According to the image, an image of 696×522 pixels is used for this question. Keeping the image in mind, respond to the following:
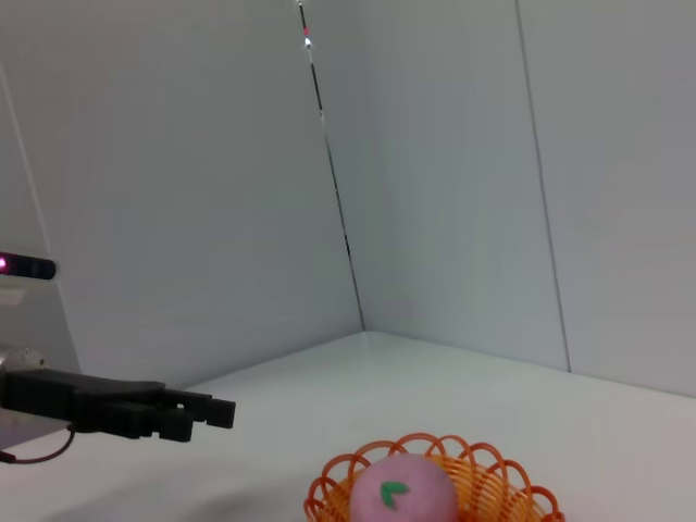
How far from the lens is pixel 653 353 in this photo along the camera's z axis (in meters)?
0.57

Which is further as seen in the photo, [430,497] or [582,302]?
[582,302]

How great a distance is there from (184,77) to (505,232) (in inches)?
18.62

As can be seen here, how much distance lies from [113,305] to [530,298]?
1.692ft

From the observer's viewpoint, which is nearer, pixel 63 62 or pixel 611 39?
pixel 611 39

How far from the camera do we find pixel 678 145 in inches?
19.90

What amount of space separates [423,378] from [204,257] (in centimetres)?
35.4

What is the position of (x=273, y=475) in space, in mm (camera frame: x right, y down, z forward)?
(-69, 180, 557)

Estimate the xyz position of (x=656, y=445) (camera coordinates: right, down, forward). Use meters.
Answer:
(0.221, 0.134, 0.488)

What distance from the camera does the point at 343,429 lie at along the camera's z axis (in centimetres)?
63.1

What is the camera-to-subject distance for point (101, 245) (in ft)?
2.74

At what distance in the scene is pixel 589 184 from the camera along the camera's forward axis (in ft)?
1.91

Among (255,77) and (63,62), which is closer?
(63,62)

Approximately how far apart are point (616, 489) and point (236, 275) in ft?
1.98

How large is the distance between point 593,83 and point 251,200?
510 millimetres

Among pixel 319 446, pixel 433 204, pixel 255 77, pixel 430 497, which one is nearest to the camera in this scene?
pixel 430 497

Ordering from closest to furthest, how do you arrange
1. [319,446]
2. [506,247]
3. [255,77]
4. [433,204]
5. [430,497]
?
[430,497]
[319,446]
[506,247]
[433,204]
[255,77]

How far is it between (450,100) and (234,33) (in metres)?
0.35

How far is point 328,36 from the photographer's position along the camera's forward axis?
896 millimetres

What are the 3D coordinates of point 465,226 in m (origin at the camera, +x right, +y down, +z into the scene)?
(0.126, -0.041, 0.746)

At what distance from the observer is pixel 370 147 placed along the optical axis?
876 millimetres

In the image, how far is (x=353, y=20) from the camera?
2.743ft

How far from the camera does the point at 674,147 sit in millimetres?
507
